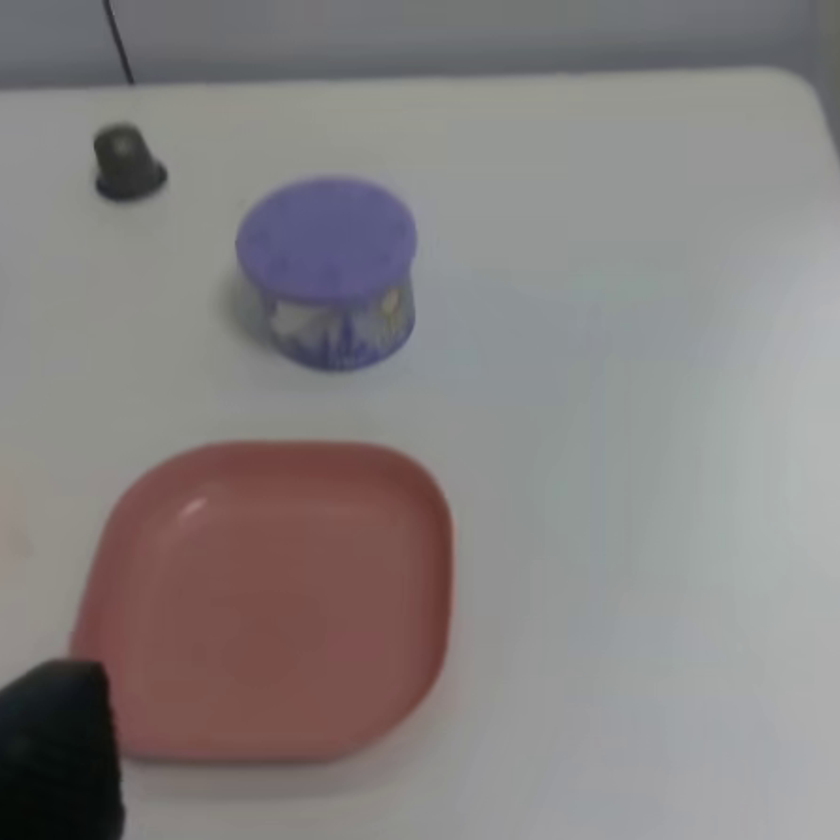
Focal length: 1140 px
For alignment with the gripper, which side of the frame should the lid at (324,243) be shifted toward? right
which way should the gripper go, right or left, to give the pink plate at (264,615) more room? right
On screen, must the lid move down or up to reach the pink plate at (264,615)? down
